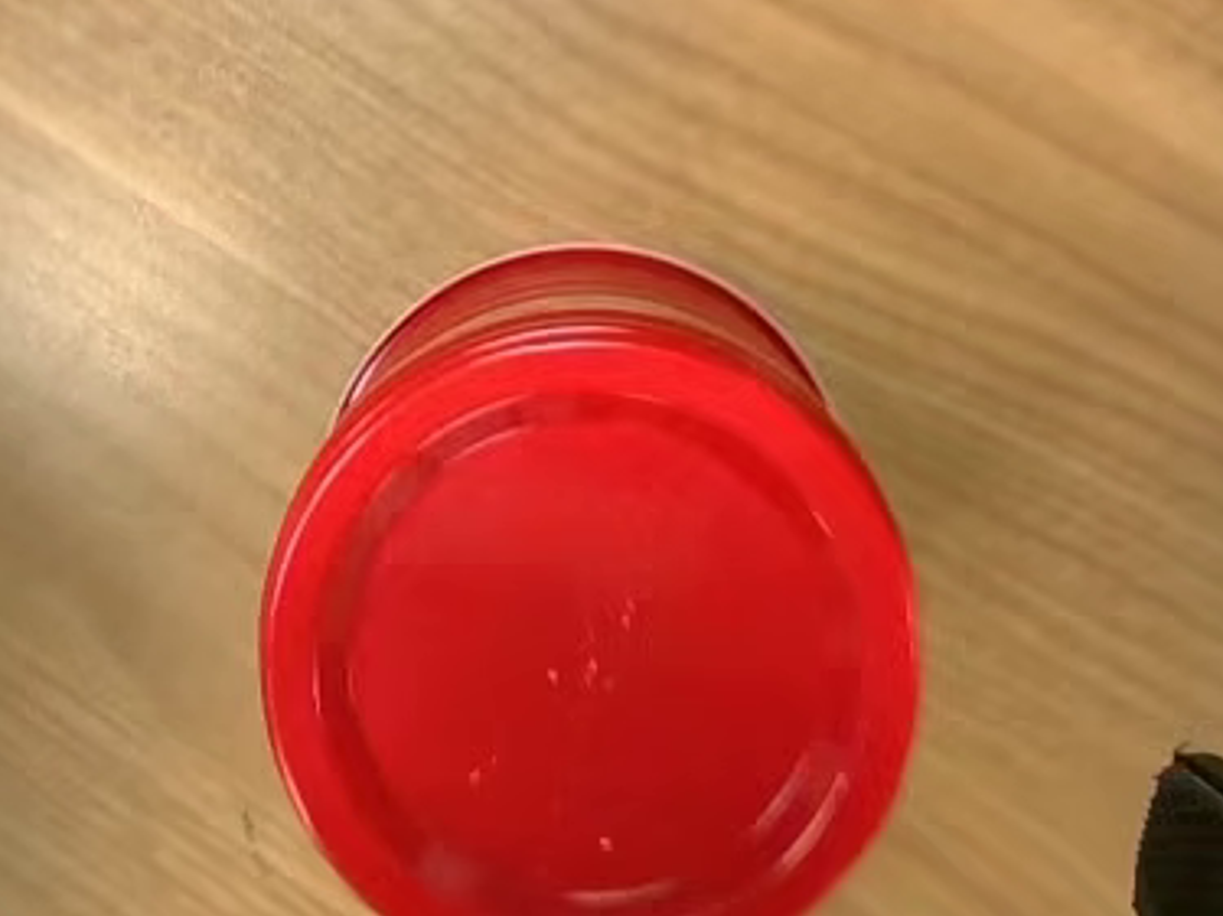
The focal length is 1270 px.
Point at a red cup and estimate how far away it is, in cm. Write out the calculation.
Position in the image: (595, 624)
Endpoints: (286, 771), (869, 479)
Size in the image = sqrt((869 - 286)^2 + (771 - 479)^2) = 652 px
Real size: about 6.0 cm
Distance from the camera = focal length * real size / size in the image = 1270 * 6.0 / 652 = 11.7 cm
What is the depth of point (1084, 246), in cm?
22.3
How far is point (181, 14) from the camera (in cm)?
22.9
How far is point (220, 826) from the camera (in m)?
0.230
